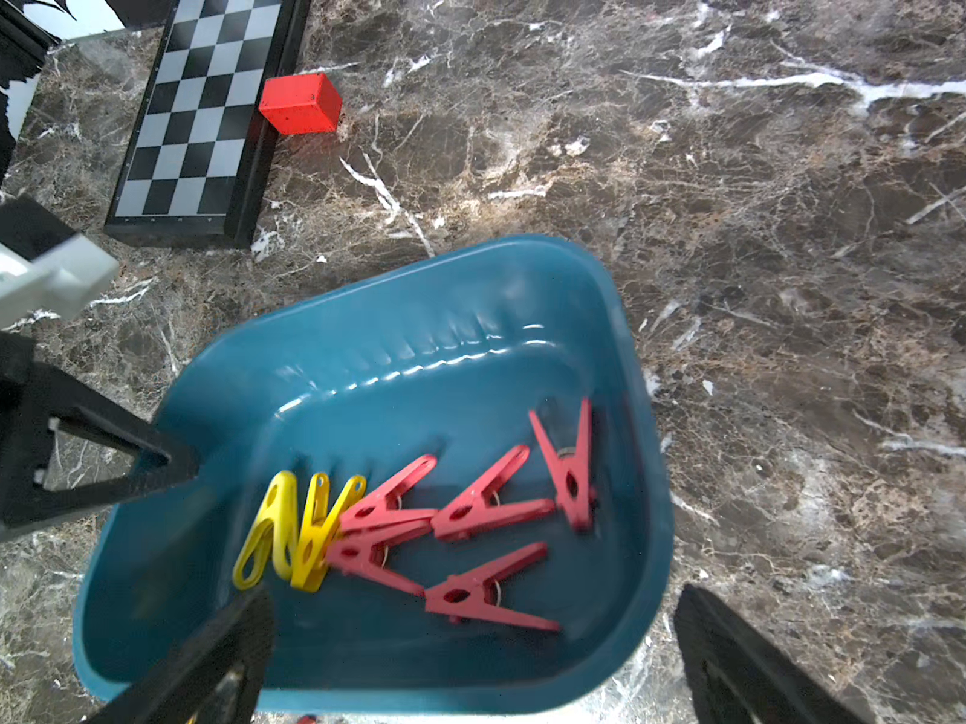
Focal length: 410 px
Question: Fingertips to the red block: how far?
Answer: 37.3 centimeters

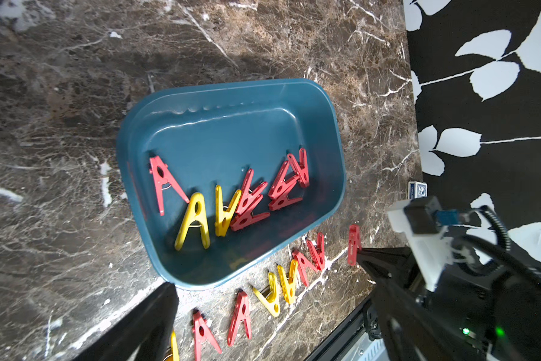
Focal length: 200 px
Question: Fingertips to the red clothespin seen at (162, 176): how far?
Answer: 16.8 centimeters

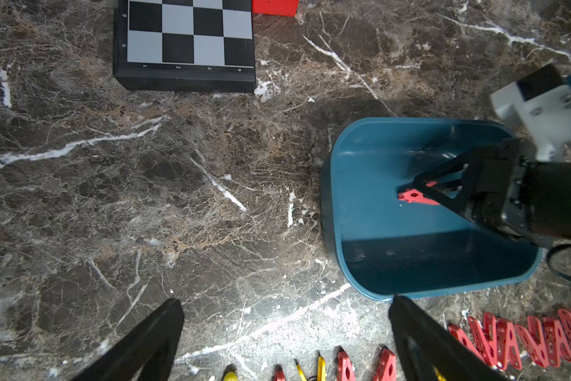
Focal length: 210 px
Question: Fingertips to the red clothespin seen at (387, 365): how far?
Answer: 23.2 centimeters

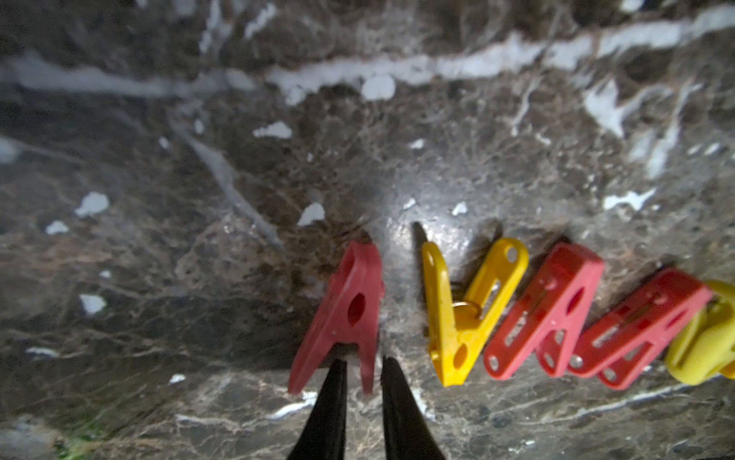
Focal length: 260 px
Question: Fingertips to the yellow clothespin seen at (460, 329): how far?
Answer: 3.9 centimeters

